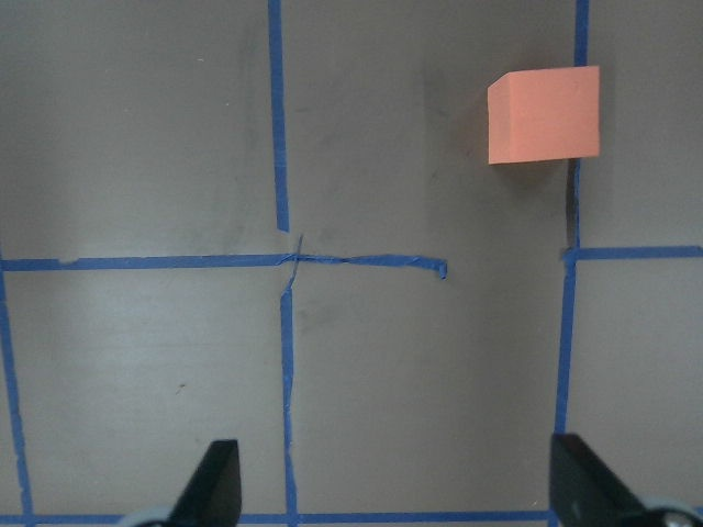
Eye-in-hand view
Prompt: In camera terms, does the TCP go up or down to point at the orange block?
Response: Direction: up.

Prompt: Is the orange block still farther away than 14 cm along the line the tool tip is pointing? (Y/N)
Response: Y

Prompt: How far do I need to slide sideways to line up with the orange block in cm?
Response: 11.5 cm right to line up with the orange block.

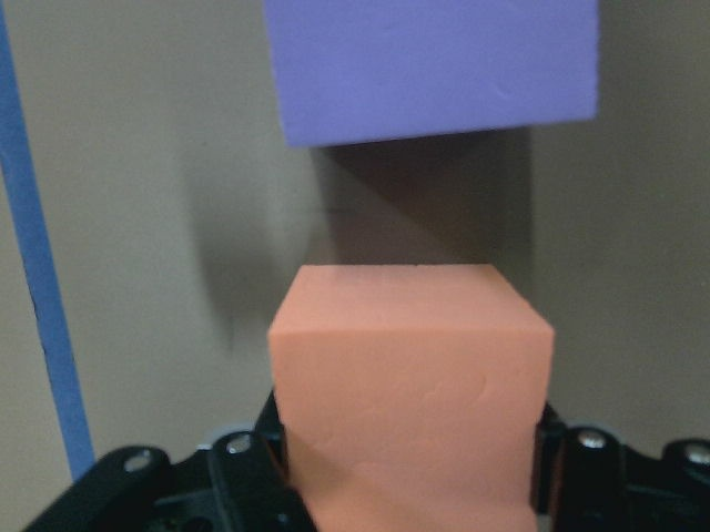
Prompt: In camera terms, does the TCP go up or down to point at the purple block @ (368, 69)?
Response: Direction: up.

Prompt: How far do I need to slide sideways to line up with the purple block in cm?
Response: 0.9 cm left to line up with the purple block.

